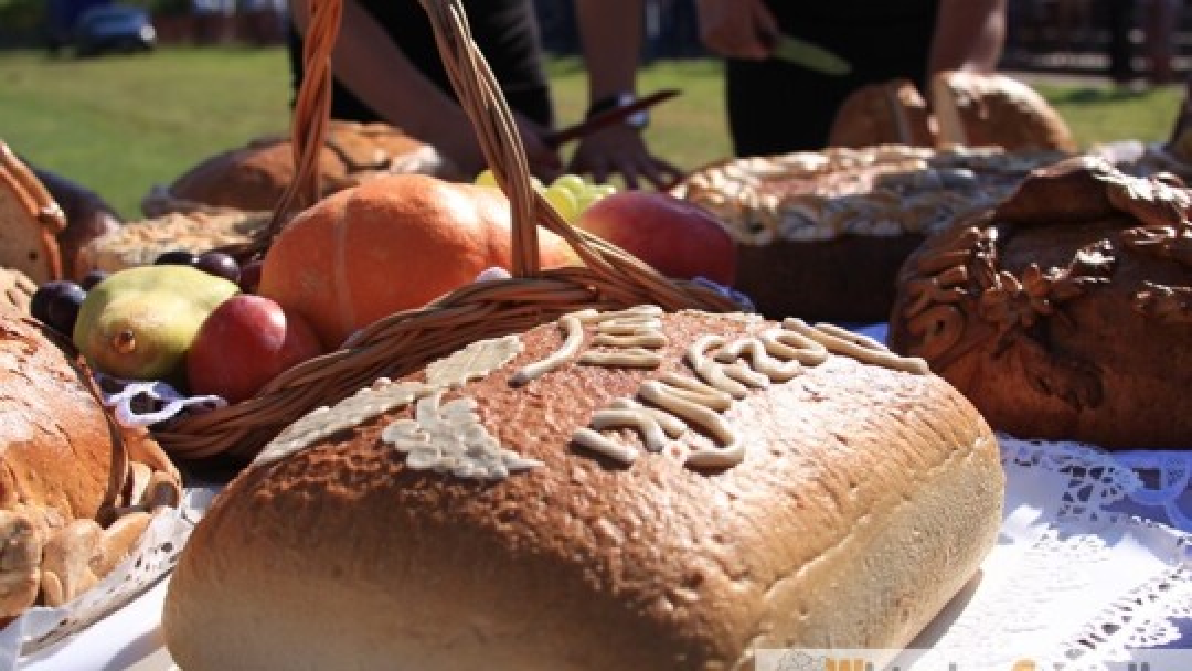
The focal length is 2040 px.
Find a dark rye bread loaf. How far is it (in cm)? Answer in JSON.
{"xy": [844, 219], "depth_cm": 153.6}
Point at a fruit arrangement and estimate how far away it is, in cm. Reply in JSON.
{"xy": [349, 277], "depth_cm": 116.9}
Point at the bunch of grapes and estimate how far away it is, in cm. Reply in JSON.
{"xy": [73, 294], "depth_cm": 120.9}
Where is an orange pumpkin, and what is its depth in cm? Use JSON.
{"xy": [389, 250], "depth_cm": 116.1}
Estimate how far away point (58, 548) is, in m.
0.96
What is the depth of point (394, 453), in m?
0.93
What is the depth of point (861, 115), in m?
1.91
